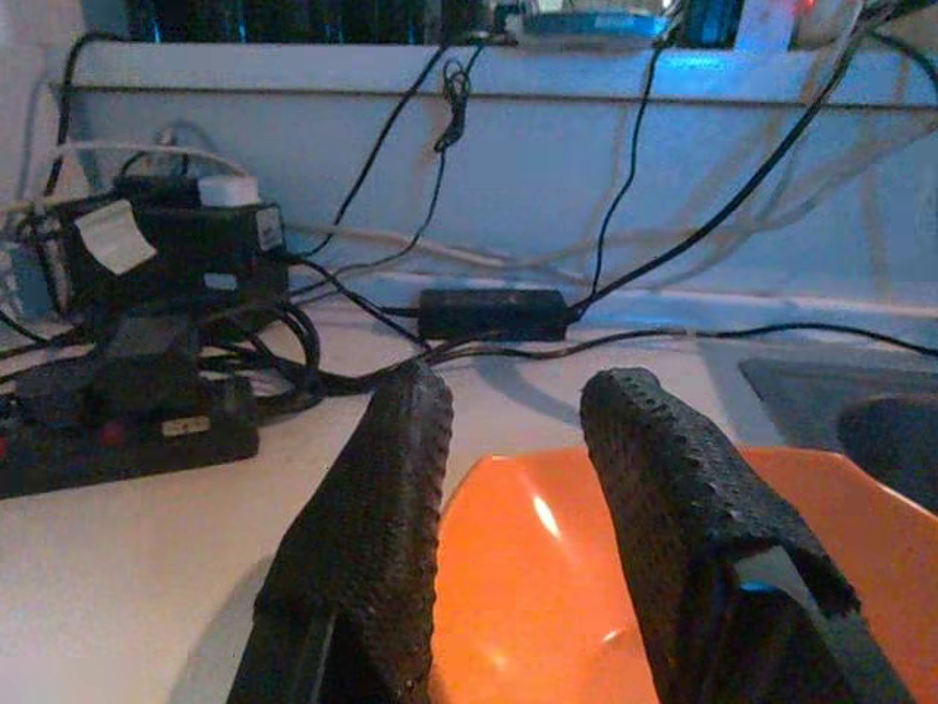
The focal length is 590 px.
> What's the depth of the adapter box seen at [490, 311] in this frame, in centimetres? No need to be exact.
51 centimetres.
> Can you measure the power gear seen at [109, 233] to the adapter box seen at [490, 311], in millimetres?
307 millimetres.
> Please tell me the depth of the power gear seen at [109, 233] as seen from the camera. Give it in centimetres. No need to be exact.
45 centimetres.
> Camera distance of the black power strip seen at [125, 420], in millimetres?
331 millimetres.
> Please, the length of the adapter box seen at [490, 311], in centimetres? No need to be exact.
14 centimetres.
